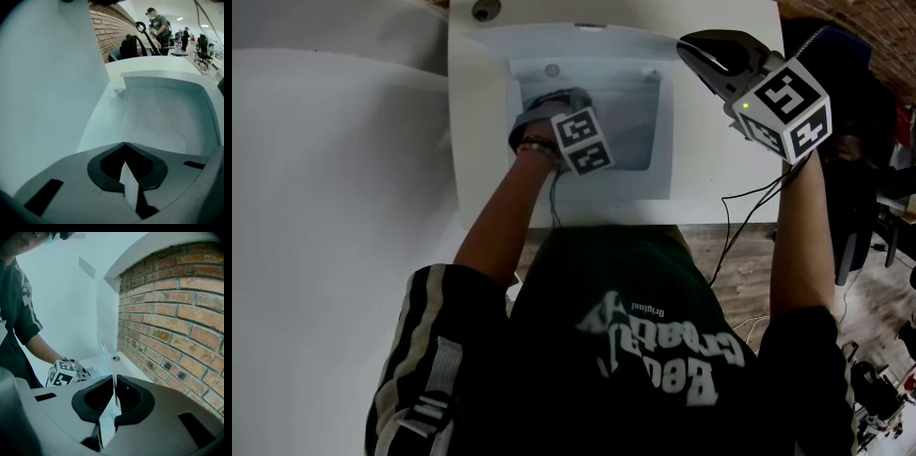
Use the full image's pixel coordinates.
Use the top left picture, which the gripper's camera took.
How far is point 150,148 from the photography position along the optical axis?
72 millimetres

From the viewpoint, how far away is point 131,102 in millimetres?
155

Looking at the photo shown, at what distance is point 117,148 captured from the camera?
0.275ft

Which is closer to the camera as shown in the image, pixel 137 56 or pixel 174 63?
pixel 174 63

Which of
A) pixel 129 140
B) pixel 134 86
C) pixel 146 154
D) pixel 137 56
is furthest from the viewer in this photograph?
pixel 137 56

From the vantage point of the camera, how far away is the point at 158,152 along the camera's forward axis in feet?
0.19

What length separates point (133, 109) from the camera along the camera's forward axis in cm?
14.5

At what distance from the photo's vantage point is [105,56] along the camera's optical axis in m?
0.50

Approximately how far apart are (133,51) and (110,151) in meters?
0.65

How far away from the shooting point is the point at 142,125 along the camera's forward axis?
0.12 m

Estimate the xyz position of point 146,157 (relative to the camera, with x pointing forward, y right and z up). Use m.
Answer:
(0.057, 0.035, -0.049)

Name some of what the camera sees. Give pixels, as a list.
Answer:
- sheet (130, 186)

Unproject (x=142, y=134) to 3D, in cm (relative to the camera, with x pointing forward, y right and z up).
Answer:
(11.2, 5.7, -4.4)

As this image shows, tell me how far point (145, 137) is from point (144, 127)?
0.062 ft

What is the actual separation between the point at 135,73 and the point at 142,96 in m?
0.06

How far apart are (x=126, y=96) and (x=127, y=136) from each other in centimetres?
10.8

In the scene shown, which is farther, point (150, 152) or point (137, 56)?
point (137, 56)

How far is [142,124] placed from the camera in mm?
121
